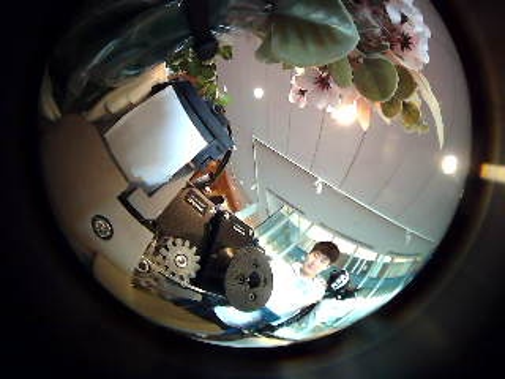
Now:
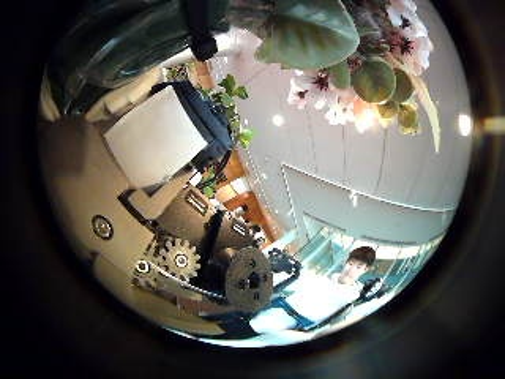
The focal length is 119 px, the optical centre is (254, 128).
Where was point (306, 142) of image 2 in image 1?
[283, 122]
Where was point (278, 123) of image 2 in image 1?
[258, 96]
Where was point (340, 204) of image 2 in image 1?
[304, 188]
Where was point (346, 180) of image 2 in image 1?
[314, 167]
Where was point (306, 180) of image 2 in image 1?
[275, 158]
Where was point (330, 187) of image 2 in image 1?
[298, 169]
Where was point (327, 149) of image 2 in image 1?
[302, 132]
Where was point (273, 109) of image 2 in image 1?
[256, 81]
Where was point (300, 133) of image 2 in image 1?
[279, 111]
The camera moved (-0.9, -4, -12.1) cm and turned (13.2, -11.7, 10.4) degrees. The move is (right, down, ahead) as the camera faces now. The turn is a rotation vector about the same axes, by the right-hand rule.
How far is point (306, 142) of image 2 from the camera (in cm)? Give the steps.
In image 1: (283, 122)
Lens distortion: small
Without the rotation = (283, 122) rotated by (-13.2, 11.7, -10.4) degrees = (312, 142)
Parallax in x = 312 − 306 = 6 px, too small to triangulate
Estimated depth ≈ 213.7 cm
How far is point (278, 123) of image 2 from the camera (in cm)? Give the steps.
In image 1: (258, 96)
Lens distortion: small
Without the rotation = (258, 96) rotated by (-13.2, 11.7, -10.4) degrees = (279, 121)
Parallax in y = 121 − 123 = -2 px, too small to triangulate
Estimated depth ≈ 278.2 cm
